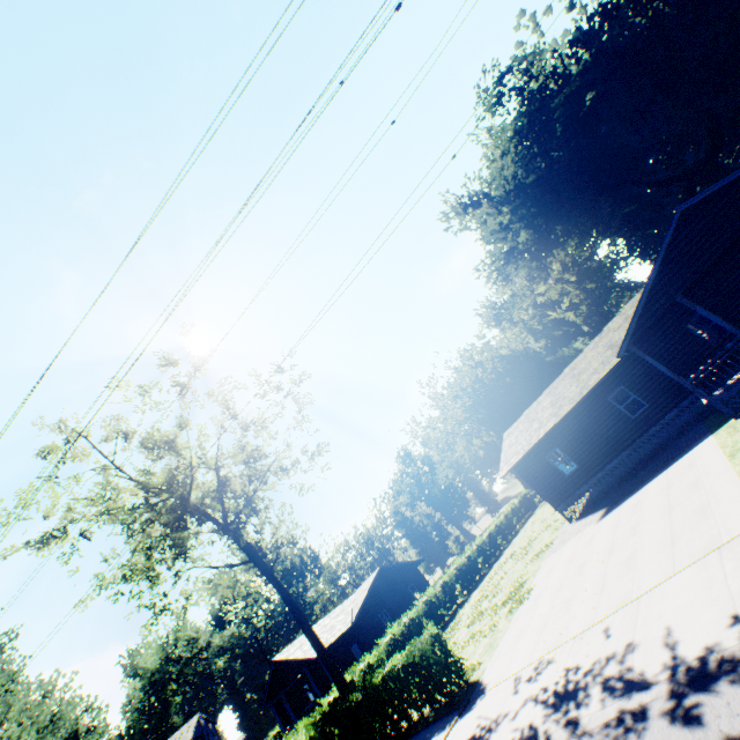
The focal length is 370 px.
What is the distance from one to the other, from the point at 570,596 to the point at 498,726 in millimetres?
5223

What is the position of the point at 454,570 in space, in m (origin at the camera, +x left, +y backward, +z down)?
(-7.59, -33.06, 17.93)

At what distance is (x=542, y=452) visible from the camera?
904 inches

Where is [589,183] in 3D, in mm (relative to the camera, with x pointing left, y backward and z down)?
(-21171, -35750, -18043)

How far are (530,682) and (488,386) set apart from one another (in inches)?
1580

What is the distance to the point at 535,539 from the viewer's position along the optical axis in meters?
27.3

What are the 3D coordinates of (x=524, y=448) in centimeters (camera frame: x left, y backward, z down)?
(-960, -2300, 485)

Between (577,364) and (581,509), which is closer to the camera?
(581,509)

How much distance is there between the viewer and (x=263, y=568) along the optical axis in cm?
2273

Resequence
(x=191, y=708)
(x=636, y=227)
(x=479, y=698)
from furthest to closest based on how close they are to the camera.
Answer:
(x=191, y=708) > (x=636, y=227) > (x=479, y=698)

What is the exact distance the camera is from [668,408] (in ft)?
62.8

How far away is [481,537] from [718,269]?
31.6 metres

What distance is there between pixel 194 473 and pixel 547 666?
19.6 metres

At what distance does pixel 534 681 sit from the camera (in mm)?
9383

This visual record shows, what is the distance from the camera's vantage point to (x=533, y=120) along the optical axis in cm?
3972

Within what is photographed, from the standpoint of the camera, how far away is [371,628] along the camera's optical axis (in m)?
33.0

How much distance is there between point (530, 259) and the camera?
39.7m

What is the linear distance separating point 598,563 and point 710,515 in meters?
4.68

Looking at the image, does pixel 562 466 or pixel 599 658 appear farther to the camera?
pixel 562 466

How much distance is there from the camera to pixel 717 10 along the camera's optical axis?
2905cm

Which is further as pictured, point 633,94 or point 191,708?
point 191,708

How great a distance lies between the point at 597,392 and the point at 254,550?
2362 centimetres

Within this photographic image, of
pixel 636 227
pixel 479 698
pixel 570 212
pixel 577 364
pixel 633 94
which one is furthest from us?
pixel 636 227
